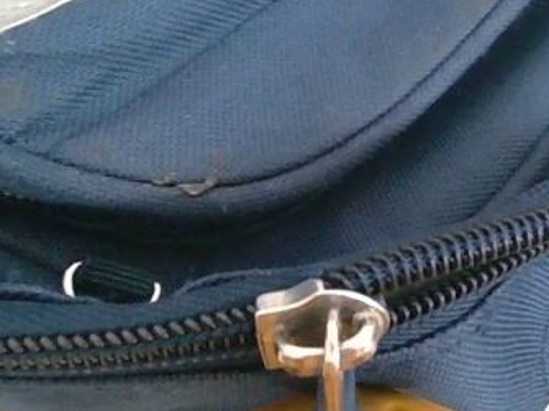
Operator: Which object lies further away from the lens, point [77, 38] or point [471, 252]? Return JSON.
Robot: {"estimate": "point [77, 38]"}
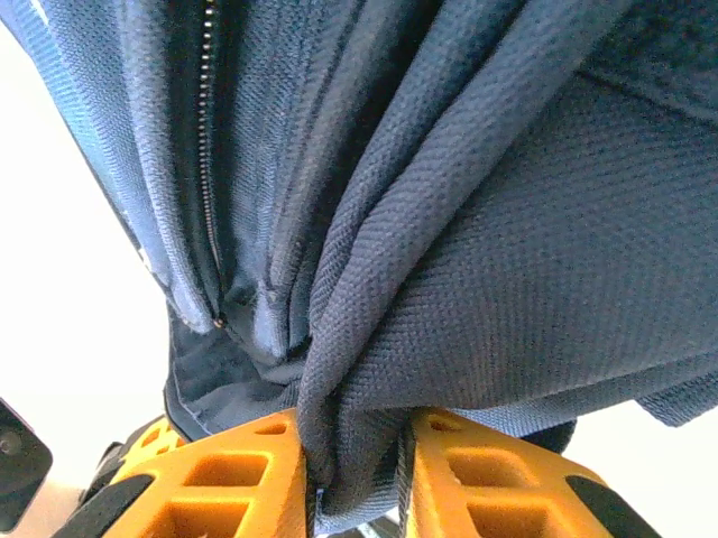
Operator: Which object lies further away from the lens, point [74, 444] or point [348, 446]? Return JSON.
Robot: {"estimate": "point [74, 444]"}
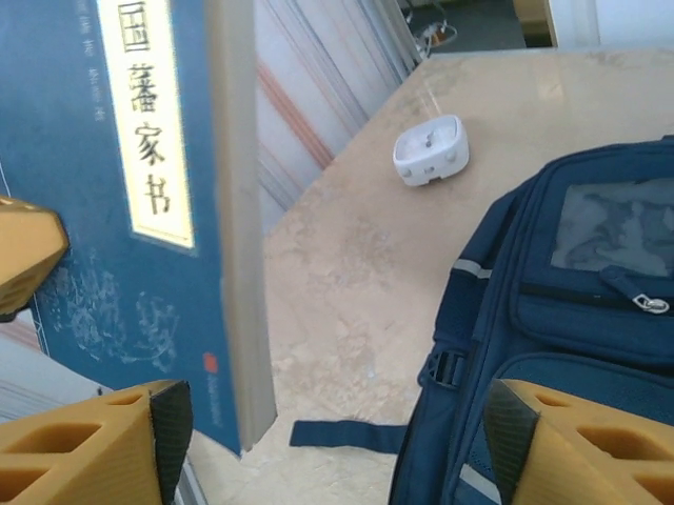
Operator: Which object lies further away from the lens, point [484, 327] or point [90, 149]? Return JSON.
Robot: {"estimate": "point [484, 327]"}
